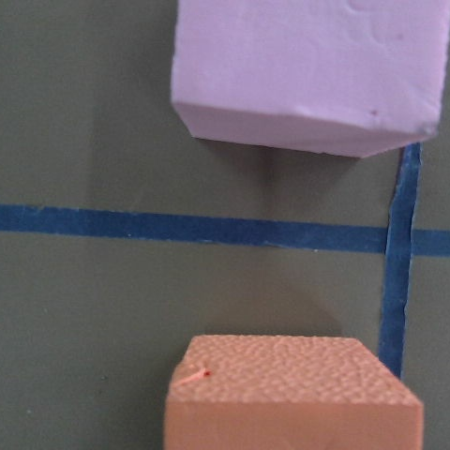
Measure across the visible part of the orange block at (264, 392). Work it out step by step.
Real span ~ 5.7 cm
Edges: (169, 392), (411, 392)
Apparent span = 411 - 169 = 242 px
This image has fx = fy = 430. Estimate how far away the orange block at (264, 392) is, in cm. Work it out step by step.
Depth = focal length * real span / apparent span = 430 * 5.7 / 242 = 10.1 cm
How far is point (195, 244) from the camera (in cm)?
15.6
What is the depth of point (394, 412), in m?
0.098
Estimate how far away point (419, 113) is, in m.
0.098
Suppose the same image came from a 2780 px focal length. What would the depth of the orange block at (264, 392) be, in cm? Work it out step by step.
Depth = focal length * real span / apparent span = 2780 * 5.7 / 242 = 65.5 cm
